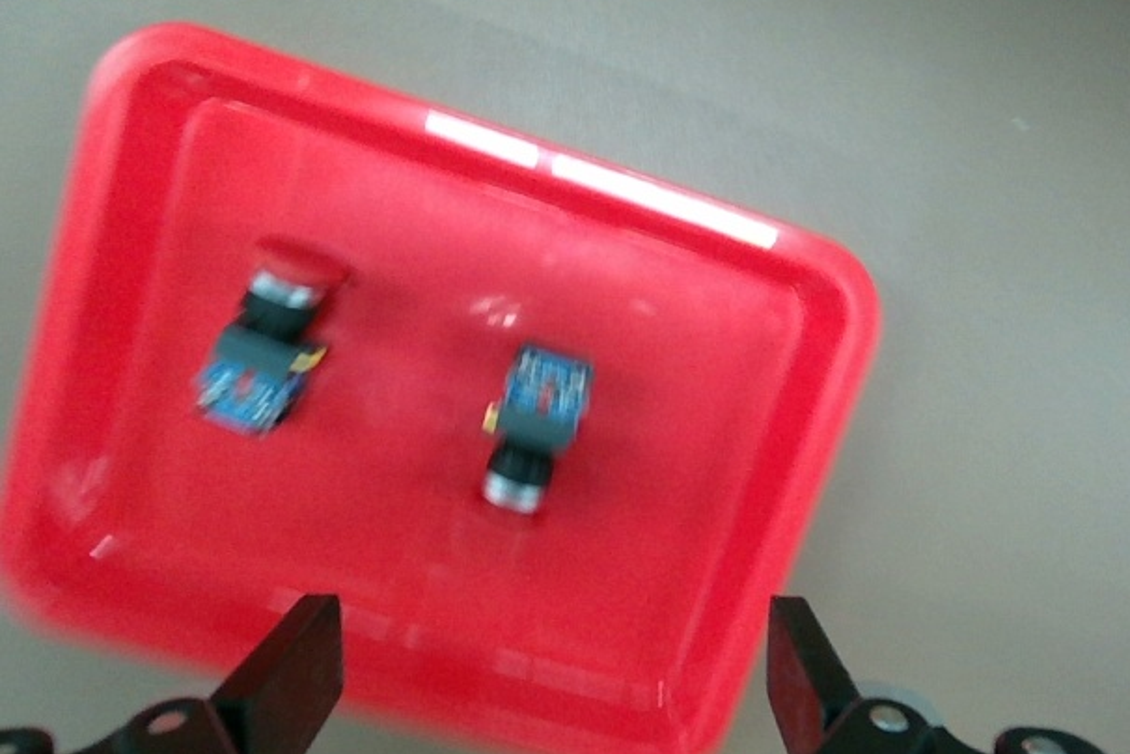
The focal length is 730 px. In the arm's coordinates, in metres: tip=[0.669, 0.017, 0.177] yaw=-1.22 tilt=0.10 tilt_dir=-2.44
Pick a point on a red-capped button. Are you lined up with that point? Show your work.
Red-capped button: pixel (271, 349)
Where the gripper would land: (565, 430)
Offset right in the image ≈ -0.118 m
Offset up in the image ≈ 0.036 m
Image right, in the arm's axes = (cos(yaw), sin(yaw)) = (cos(-1.22), sin(-1.22)) = (0.344, -0.939)
Image up, in the arm's axes = (-sin(yaw), cos(yaw)) = (0.939, 0.344)
Move = offset right * image right + offset up * image up = -0.118 * (0.344, -0.939) + 0.036 * (0.939, 0.344) = (-0.007, 0.123) m
Target = tip + move = (0.669, 0.017) + (-0.007, 0.123) = (0.662, 0.140) m
Distance to move = sqrt((-0.007)^2 + 0.123^2) = 0.123 m
Lined up (within 0.02 m)? 0.123 >= 0.02, so no
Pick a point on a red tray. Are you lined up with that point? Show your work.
Red tray: pixel (709, 349)
Where the gripper would land: (565, 430)
Offset right in the image ≈ 0.066 m
Offset up in the image ≈ 0.024 m
Image right, in the arm's axes = (cos(yaw), sin(yaw)) = (cos(-1.22), sin(-1.22)) = (0.344, -0.939)
Image up, in the arm's axes = (-sin(yaw), cos(yaw)) = (0.939, 0.344)
Move = offset right * image right + offset up * image up = 0.066 * (0.344, -0.939) + 0.024 * (0.939, 0.344) = (0.045, -0.054) m
Target = tip + move = (0.669, 0.017) + (0.045, -0.054) = (0.714, -0.037) m
Distance to move = sqrt(0.045^2 + (-0.054)^2) = 0.070 m
Lined up (within 0.02 m)? 0.070 >= 0.02, so no
